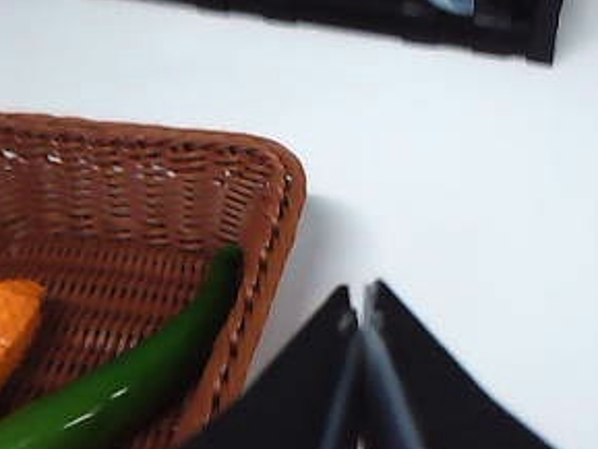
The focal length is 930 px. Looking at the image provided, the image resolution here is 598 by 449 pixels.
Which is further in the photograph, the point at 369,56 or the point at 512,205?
the point at 369,56

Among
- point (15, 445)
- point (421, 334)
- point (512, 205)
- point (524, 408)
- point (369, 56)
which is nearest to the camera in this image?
point (421, 334)

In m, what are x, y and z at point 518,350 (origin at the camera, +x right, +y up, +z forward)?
(0.100, -0.057, 0.426)

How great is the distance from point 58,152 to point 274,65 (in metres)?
0.169

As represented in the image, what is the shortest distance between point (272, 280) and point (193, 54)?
258mm

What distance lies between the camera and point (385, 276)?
46.2cm

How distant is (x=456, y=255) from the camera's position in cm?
46.6

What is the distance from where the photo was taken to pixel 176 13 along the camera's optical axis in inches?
24.87

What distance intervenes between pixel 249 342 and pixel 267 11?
0.307m

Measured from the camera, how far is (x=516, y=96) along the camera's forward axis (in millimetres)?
539

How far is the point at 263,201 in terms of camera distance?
42.3 cm

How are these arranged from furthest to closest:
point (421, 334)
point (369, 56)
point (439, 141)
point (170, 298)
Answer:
point (369, 56)
point (439, 141)
point (170, 298)
point (421, 334)

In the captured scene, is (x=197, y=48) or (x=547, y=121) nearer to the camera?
(x=547, y=121)

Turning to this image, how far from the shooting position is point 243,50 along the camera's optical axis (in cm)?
59.6

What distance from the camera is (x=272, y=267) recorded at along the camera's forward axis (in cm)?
38.7

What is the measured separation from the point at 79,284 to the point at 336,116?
6.99 inches

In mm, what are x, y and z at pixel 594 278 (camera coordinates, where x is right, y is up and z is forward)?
(143, -26, 447)

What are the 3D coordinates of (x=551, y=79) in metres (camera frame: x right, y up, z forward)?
(0.151, 0.086, 0.546)

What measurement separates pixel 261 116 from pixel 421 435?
47.0 cm

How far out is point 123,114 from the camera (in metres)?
0.566

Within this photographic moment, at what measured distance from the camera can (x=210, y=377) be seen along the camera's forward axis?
361 millimetres

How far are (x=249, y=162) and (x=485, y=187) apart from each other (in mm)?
138

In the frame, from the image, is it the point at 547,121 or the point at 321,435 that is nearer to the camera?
the point at 321,435
